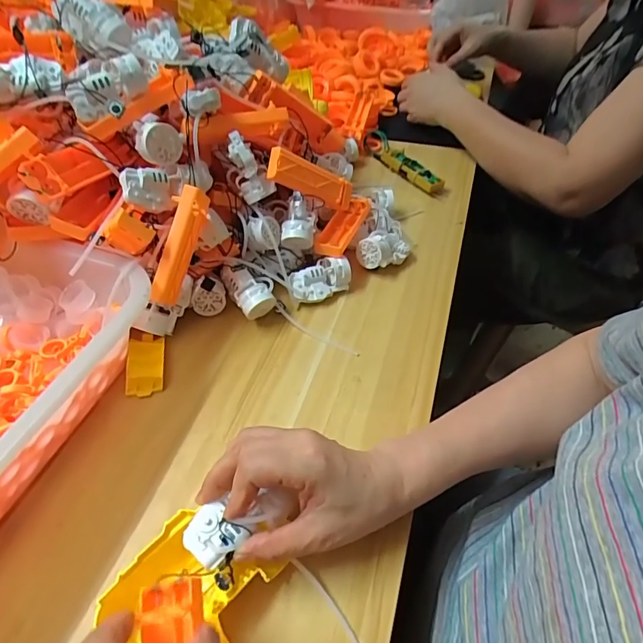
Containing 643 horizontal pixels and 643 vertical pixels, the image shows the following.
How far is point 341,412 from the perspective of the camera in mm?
413

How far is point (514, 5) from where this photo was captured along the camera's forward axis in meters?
1.10

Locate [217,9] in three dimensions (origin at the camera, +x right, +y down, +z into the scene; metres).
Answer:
(-0.242, -0.726, 1.052)

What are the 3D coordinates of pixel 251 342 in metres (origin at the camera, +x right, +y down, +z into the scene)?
(-0.071, 0.022, 0.461)

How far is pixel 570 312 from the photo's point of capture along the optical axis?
2.660 feet

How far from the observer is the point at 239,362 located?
1.462 ft

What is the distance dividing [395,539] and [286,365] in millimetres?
186

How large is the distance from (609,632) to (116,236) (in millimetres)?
409

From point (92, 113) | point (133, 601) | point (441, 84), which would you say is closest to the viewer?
point (133, 601)

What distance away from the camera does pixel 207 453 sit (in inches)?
14.61

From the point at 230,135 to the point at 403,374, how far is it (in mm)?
289

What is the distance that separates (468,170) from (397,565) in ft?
2.08

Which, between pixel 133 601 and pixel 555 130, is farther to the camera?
pixel 555 130

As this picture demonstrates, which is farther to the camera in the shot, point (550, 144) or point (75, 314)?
point (550, 144)

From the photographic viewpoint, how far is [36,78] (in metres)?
0.40

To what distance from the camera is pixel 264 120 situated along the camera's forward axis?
1.522 ft

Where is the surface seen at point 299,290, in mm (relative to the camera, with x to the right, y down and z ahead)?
(-24, -34, 487)

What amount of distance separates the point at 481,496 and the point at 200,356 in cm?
29.7

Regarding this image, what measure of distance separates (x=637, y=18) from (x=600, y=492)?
702 mm

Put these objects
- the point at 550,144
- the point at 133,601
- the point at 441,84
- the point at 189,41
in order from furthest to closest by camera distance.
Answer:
the point at 441,84 → the point at 550,144 → the point at 189,41 → the point at 133,601

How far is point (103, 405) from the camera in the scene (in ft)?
1.32

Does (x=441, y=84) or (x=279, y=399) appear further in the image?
(x=441, y=84)

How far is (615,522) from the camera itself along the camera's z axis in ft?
0.68
